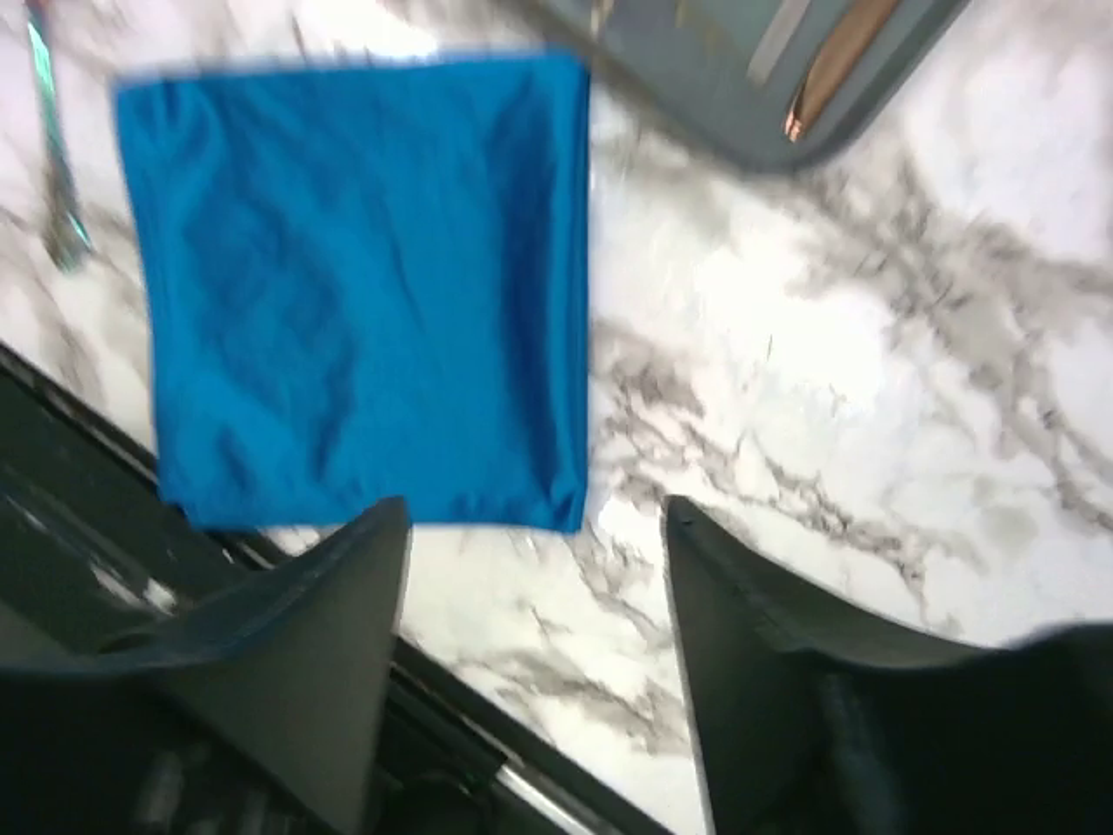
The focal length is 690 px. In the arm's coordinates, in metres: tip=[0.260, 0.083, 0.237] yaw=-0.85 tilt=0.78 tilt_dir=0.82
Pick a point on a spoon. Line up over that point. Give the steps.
Spoon: at (66, 242)
Going straight down, the gripper lands at: (590, 421)
Error right in the picture ≈ -0.294 m
Error up in the picture ≈ 0.101 m
Picture right, in the arm's axes = (cos(yaw), sin(yaw)) = (cos(-0.85), sin(-0.85)) = (0.660, -0.751)
Picture up, in the arm's axes = (-sin(yaw), cos(yaw)) = (0.751, 0.660)
Move = error right × picture right + error up × picture up = -0.294 × (0.660, -0.751) + 0.101 × (0.751, 0.660) = (-0.118, 0.287) m
New position = tip + move = (0.260, 0.083) + (-0.118, 0.287) = (0.142, 0.370) m
Length of the move = √((-0.118)² + 0.287²) = 0.310 m
Lined up before the move (within 0.02 m)? 0.310 ≥ 0.02, so no
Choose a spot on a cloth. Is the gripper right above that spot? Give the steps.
Cloth: at (366, 233)
Going straight down, the gripper lands at: (590, 421)
Error right in the picture ≈ -0.115 m
Error up in the picture ≈ 0.098 m
Picture right, in the arm's axes = (cos(yaw), sin(yaw)) = (cos(-0.85), sin(-0.85)) = (0.660, -0.751)
Picture up, in the arm's axes = (-sin(yaw), cos(yaw)) = (0.751, 0.660)
Move = error right × picture right + error up × picture up = -0.115 × (0.660, -0.751) + 0.098 × (0.751, 0.660) = (-0.002, 0.151) m
New position = tip + move = (0.260, 0.083) + (-0.002, 0.151) = (0.258, 0.234) m
Length of the move = √((-0.002)² + 0.151²) = 0.151 m
Lined up (within 0.02 m)? 0.151 ≥ 0.02, so no
